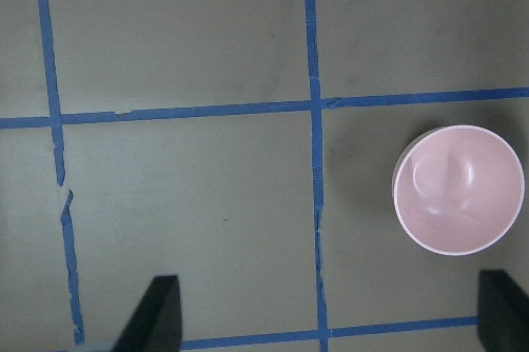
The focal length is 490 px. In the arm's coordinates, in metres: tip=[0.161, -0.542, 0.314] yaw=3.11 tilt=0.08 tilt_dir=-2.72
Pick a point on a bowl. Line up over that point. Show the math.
Bowl: at (457, 175)
Going straight down, the gripper lands at: (280, 146)
Error right in the image ≈ 0.173 m
Error up in the image ≈ -0.033 m
Image right, in the arm's axes = (cos(yaw), sin(yaw)) = (cos(3.11), sin(3.11)) = (-1.000, 0.032)
Image up, in the arm's axes = (-sin(yaw), cos(yaw)) = (-0.032, -1.000)
Move = error right × image right + error up × image up = 0.173 × (-1.000, 0.032) + (-0.033) × (-0.032, -1.000) = (-0.172, 0.039) m
Target = tip + move = (0.161, -0.542) + (-0.172, 0.039) = (-0.011, -0.503) m
Length of the move = √((-0.172)² + 0.039²) = 0.176 m
Lined up before the move (within 0.02 m)? 0.176 ≥ 0.02, so no
